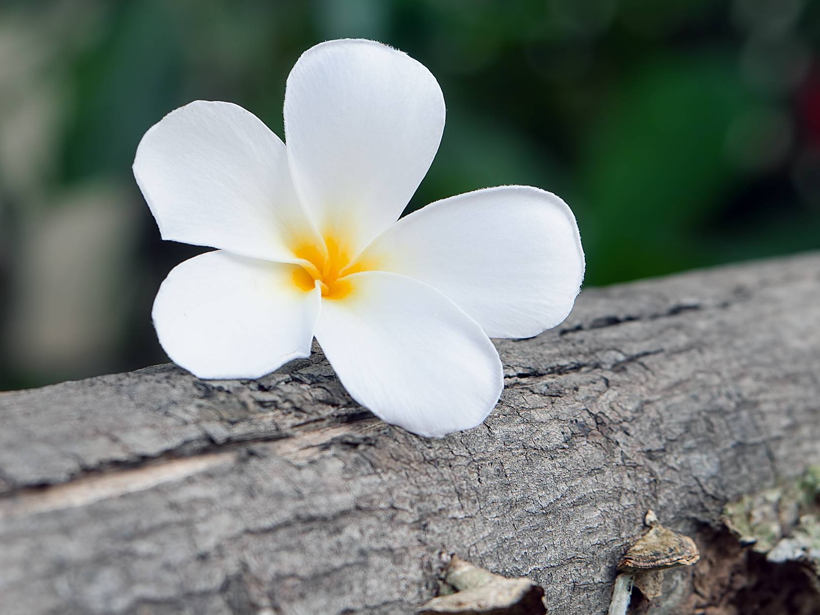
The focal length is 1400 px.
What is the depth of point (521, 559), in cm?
19.9
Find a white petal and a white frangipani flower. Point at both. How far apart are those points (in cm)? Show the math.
White petal: at (492, 257), depth: about 20.6 cm
White frangipani flower: at (352, 243), depth: about 21.2 cm
Difference in the image plane: about 2.1 cm
Depth difference = 21.2 - 20.6 = 0.6 cm
Distance = sqrt(difference in the image plane^2 + depth difference^2) = sqrt(2.1^2 + 0.6^2) = 2.2 cm
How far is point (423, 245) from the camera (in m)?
0.21
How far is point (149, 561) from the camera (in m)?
0.18
